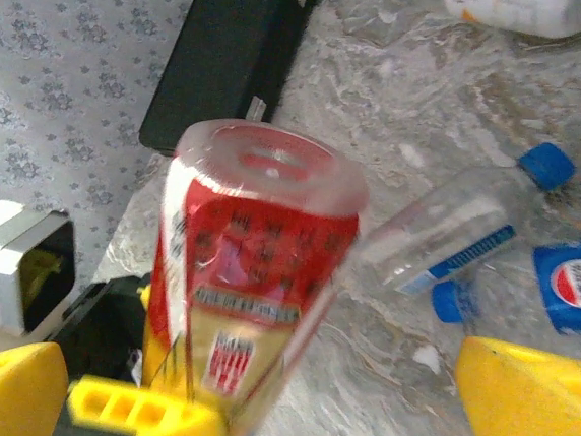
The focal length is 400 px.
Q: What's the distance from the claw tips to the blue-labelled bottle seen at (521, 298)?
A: About 21.8 cm.
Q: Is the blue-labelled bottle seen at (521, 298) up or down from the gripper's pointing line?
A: Down.
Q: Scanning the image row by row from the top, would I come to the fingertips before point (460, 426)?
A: Yes.
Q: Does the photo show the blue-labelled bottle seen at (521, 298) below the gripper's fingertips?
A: No.
